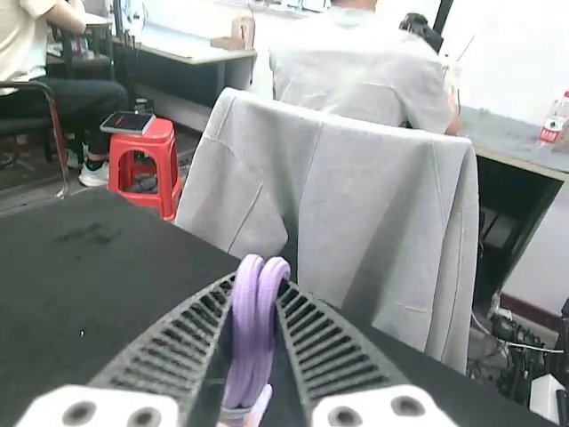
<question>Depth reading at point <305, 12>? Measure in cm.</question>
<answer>~208.0 centimetres</answer>
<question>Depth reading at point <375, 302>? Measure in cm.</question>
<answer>~85.5 centimetres</answer>
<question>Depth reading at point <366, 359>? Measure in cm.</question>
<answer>~9.6 centimetres</answer>
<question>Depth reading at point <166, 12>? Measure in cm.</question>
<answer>~259.1 centimetres</answer>
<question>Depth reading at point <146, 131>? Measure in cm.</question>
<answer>~199.0 centimetres</answer>
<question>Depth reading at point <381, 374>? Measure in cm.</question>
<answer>~8.9 centimetres</answer>
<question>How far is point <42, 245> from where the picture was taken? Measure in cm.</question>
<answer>~65.9 centimetres</answer>
